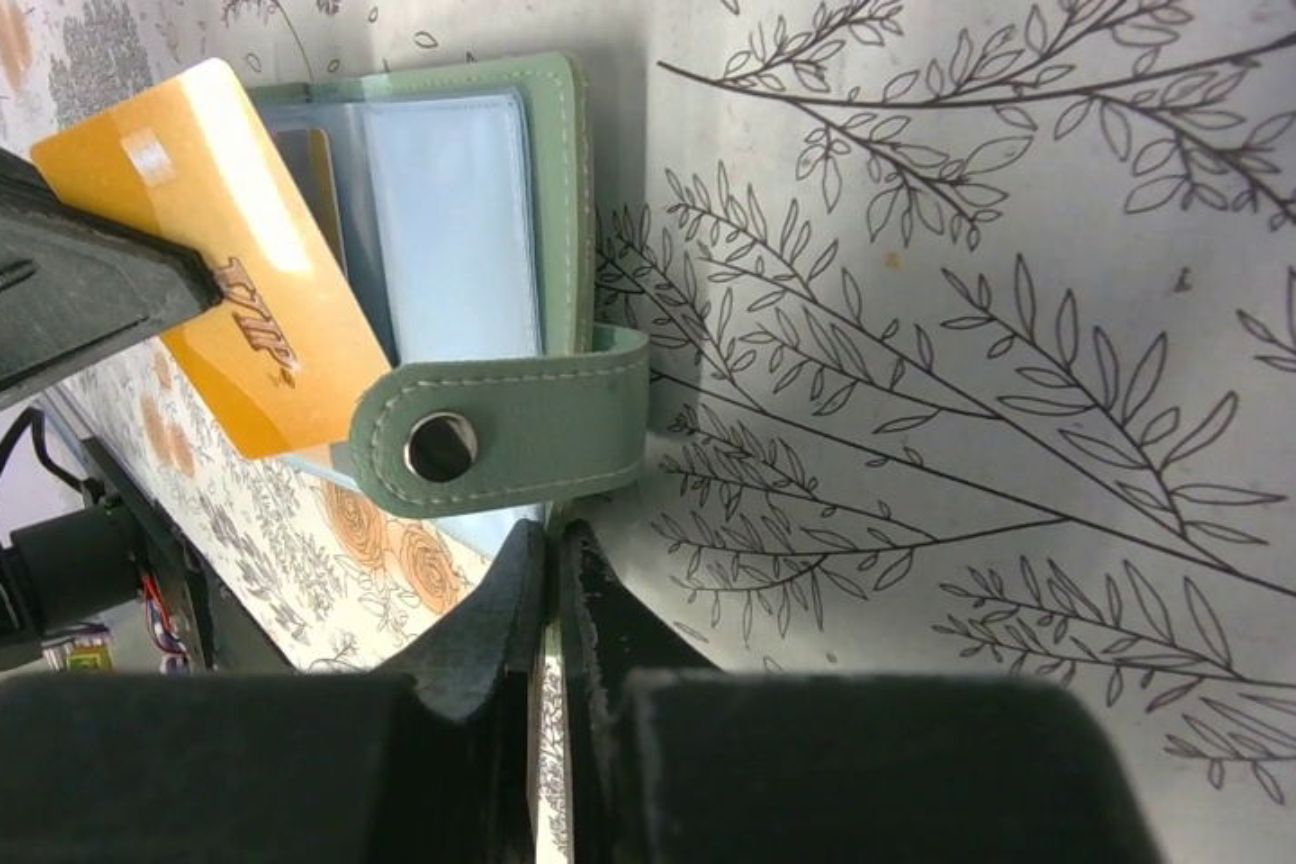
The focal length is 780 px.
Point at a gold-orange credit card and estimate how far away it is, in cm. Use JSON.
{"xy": [171, 166], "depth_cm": 16.0}
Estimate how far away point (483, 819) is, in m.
0.057
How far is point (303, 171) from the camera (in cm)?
17.6
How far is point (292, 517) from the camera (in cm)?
28.3
